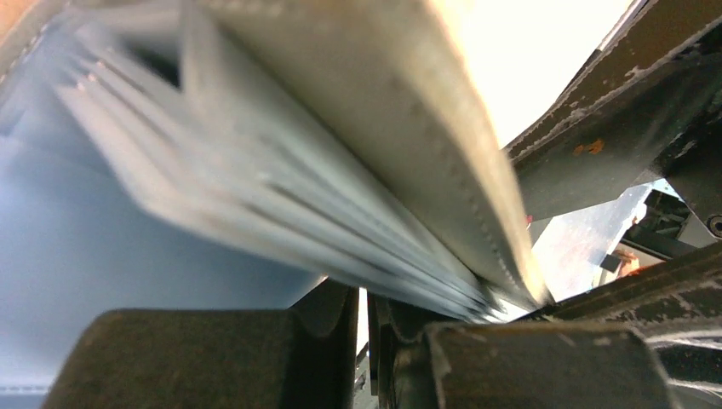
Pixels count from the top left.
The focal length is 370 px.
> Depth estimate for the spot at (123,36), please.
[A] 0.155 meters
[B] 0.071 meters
B
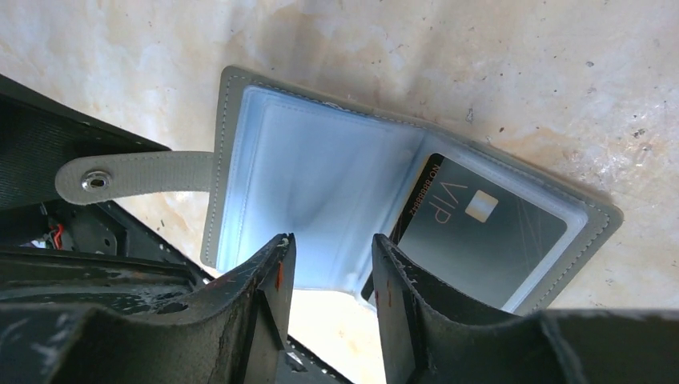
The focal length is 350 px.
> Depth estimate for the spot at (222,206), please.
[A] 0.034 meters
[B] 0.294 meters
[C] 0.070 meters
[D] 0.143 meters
D
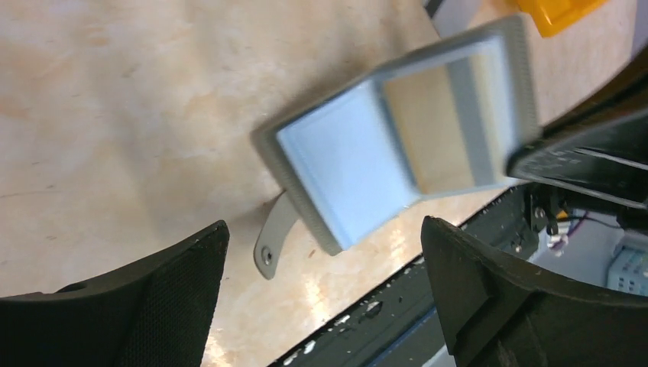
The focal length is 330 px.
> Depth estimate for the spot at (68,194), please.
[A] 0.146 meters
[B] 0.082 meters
A
